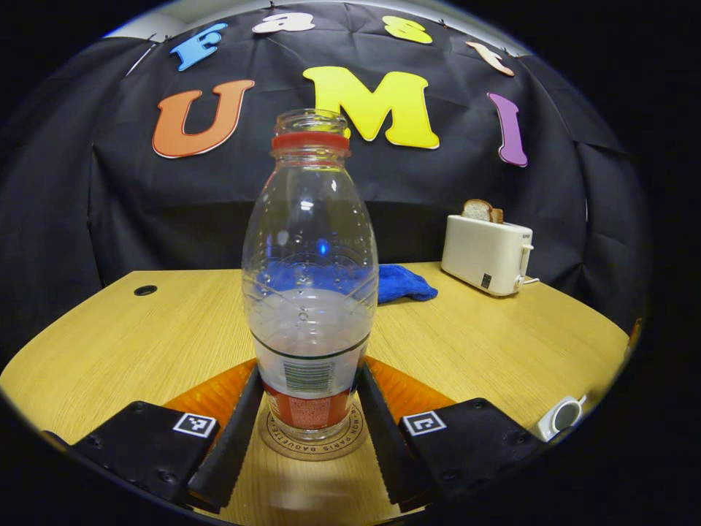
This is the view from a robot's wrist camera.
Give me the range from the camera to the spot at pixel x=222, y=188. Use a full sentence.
The spot at pixel x=222, y=188 has a depth from the camera of 42.9 cm.
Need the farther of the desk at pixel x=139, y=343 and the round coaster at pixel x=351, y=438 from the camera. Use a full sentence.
Between the round coaster at pixel x=351, y=438 and the desk at pixel x=139, y=343, the one that lies farther from the camera is the desk.
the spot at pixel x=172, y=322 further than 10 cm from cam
Yes
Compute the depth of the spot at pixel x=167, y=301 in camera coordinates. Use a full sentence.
The depth of the spot at pixel x=167, y=301 is 30.2 cm.
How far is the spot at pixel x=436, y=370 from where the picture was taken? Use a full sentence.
From where the picture was taken, the spot at pixel x=436, y=370 is about 20.3 cm away.
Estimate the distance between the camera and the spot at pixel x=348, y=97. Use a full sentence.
The estimated depth of the spot at pixel x=348, y=97 from the camera is 42.2 cm.
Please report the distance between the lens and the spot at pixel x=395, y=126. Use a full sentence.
Seen from the camera, the spot at pixel x=395, y=126 lies at a depth of 46.8 cm.
